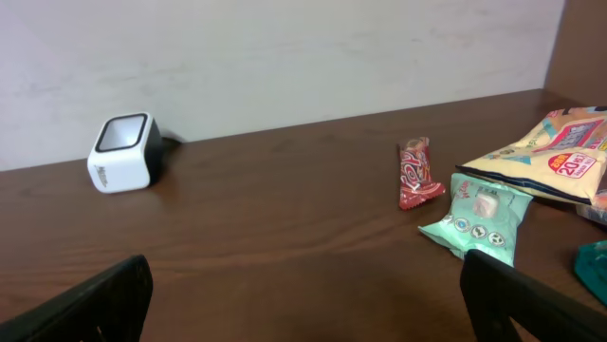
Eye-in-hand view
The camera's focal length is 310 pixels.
I'm aiming for the snack bag at pixel (551, 165): left or right from here?
Options: left | right
right
gap between jaw tips and the teal packet at pixel (481, 221)?
Options: 53.4 cm | 13.0 cm | 108.0 cm | 26.4 cm
26.4 cm
Would moving the gripper 18 cm in its pointing direction leave it still before the snack bag at pixel (551, 165)?
Options: No | Yes
Yes
